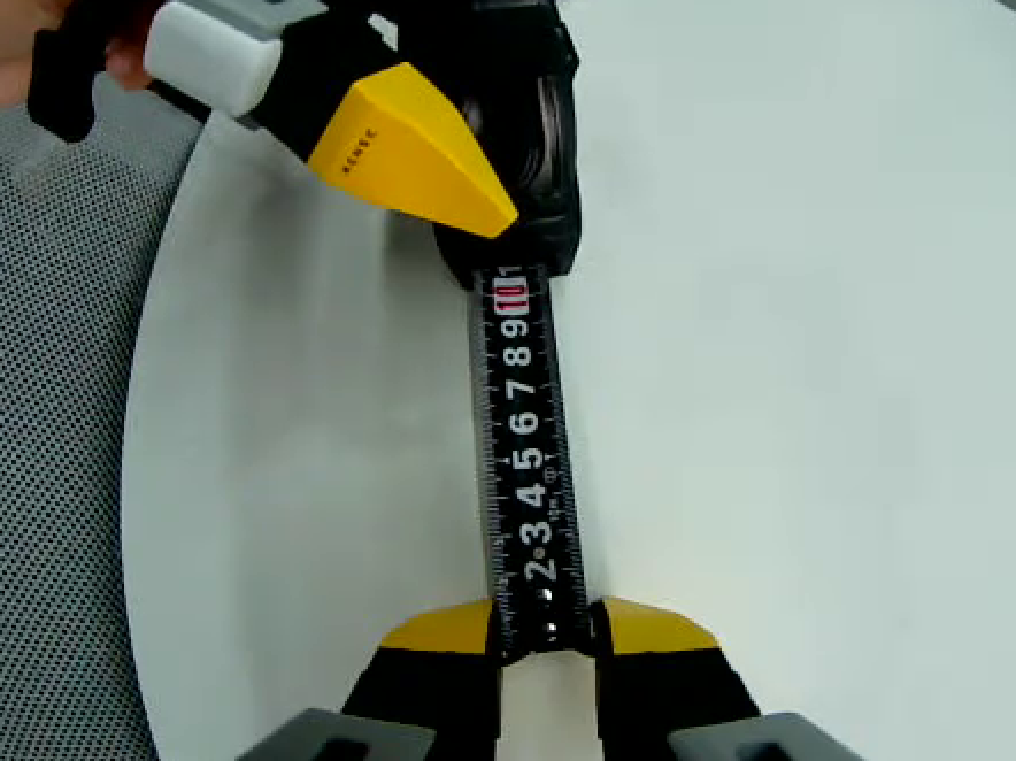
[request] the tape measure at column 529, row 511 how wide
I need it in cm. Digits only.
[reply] 2.2
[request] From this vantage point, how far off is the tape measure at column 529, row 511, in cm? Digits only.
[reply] 11.9
